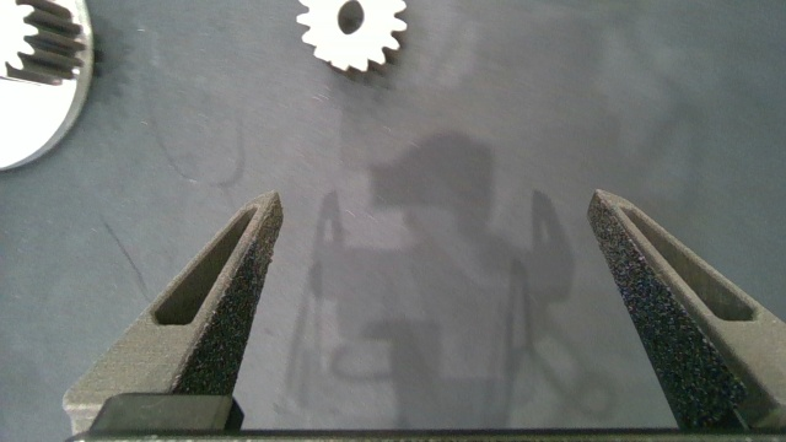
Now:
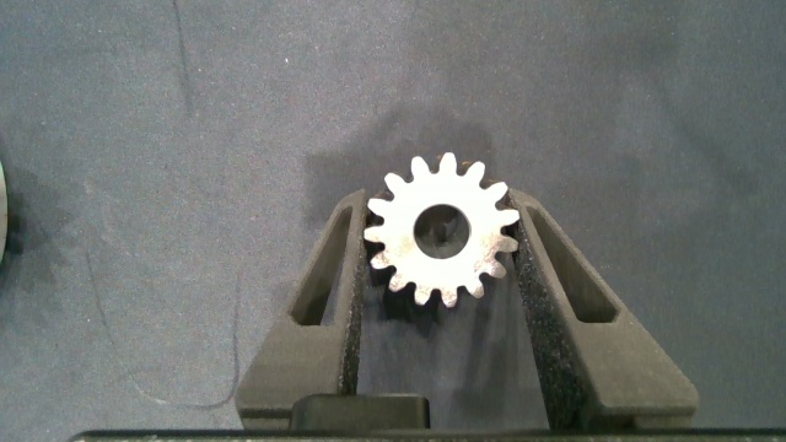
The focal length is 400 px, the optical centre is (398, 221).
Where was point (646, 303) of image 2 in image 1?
[526, 96]
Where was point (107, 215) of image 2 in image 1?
[155, 46]
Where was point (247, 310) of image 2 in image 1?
[249, 111]
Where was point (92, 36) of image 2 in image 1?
out of view
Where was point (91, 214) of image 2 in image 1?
[145, 46]
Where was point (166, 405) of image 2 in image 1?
[196, 184]
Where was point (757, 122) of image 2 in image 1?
out of view
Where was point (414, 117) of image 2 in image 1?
out of view
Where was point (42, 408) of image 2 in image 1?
[116, 188]
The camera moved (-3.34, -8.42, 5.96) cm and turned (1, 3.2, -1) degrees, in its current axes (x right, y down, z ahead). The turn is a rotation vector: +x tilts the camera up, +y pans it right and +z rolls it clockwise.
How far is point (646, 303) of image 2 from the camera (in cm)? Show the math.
Match in image 1: (526, 96)
Lens distortion: small
Without the rotation = (526, 96) rotated by (-1, -3.2, 1) degrees = (503, 108)
Disparity in y = 108 - 303 = -195 px
Pixels from centre = 108 - 221 = -113 px
Depth = (focal length * move down - pixels from centre * move ahead) / disparity = (400 * (-8.42) - (-113) * 5.96) / (-195) = (-3368 - (-673.48)) / (-195) = -2694.52 / (-195) = 13.8 cm
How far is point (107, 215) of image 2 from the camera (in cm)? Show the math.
Match in image 1: (155, 46)
Lens distortion: small
Without the rotation = (155, 46) rotated by (-1, -3.2, 1) degrees = (129, 44)
Disparity in y = 44 - 215 = -171 px
Pixels from centre = 44 - 221 = -177 px
Depth = (focal length * move down - pixels from centre * move ahead) / disparity = (400 * (-8.42) - (-177) * 5.96) / (-171) = (-3368 - (-1054.92)) / (-171) = -2313.08 / (-171) = 13.5 cm
